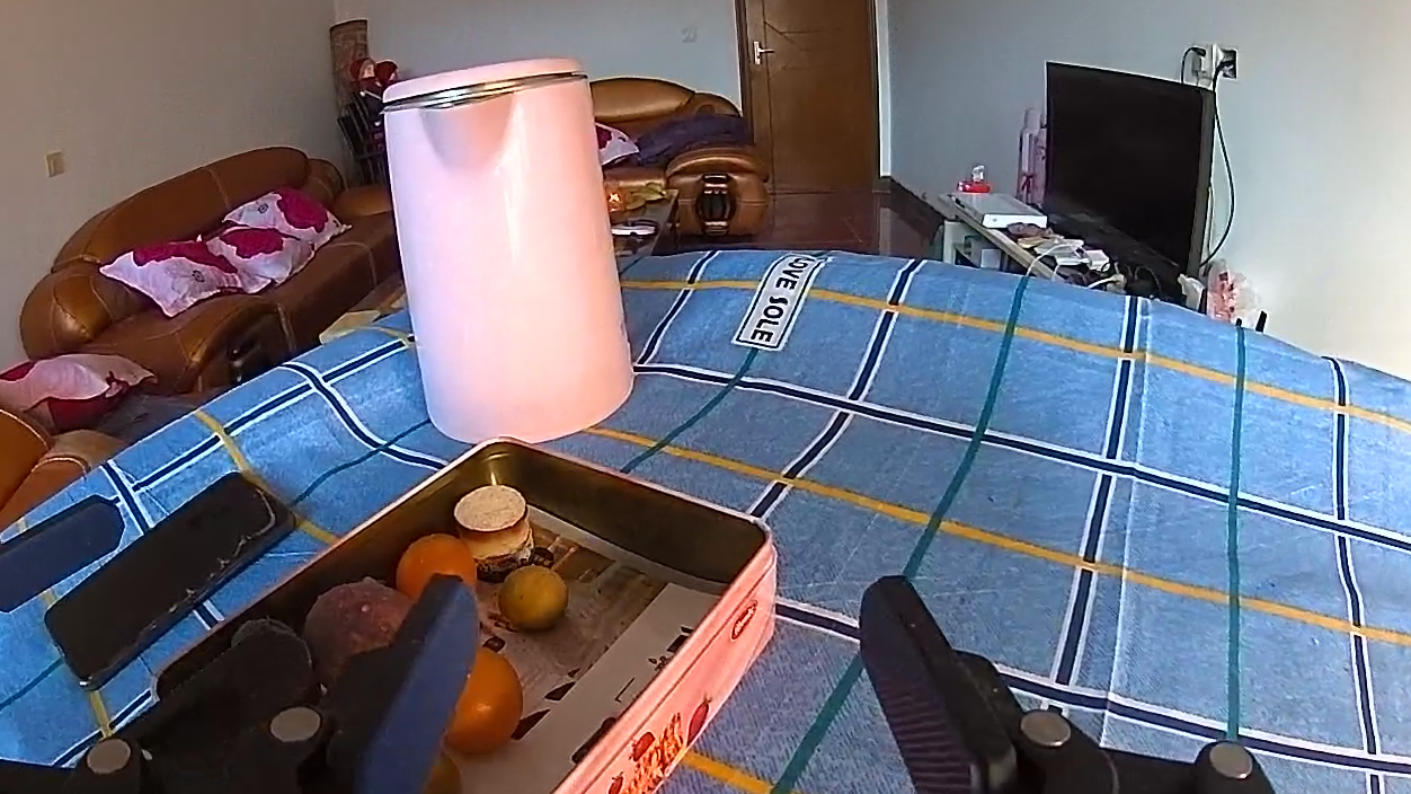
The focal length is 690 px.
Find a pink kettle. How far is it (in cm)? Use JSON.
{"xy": [509, 266], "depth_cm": 36.1}
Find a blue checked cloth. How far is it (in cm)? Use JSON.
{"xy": [1198, 531], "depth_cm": 26.5}
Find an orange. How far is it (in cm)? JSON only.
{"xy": [490, 704], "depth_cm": 20.8}
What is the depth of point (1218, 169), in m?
1.165
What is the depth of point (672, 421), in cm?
41.0
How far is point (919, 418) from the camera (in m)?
0.374
